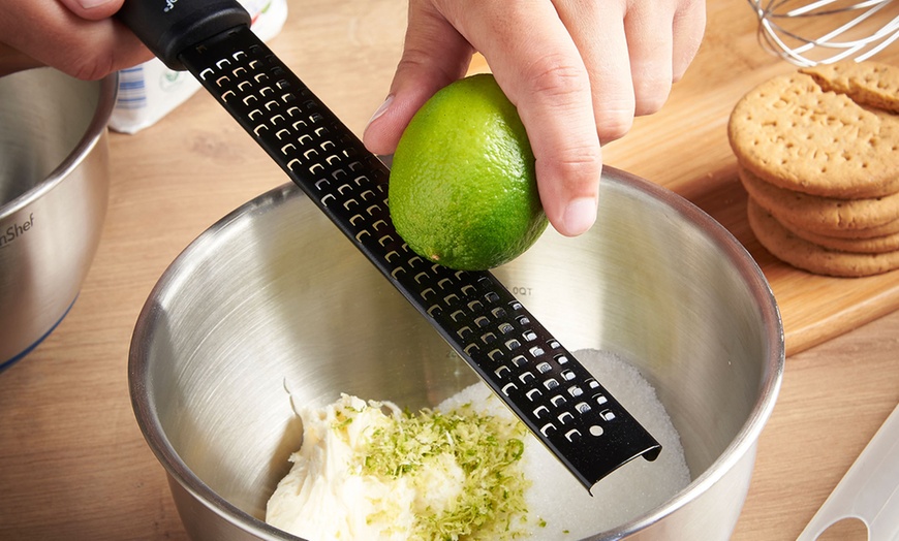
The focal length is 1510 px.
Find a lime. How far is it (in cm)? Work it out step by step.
Location: (466, 180)
Edges: (462, 81), (470, 268)
Span in the image = √((470 − 462)² + (268 − 81)²) = 187 px
Actual span ≈ 5.9 cm
Depth = focal length × actual span / span in the image = 1510 × 5.9 / 187 = 47.6 cm
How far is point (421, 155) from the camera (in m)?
0.472
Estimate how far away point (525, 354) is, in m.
0.484
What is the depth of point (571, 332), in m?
0.615
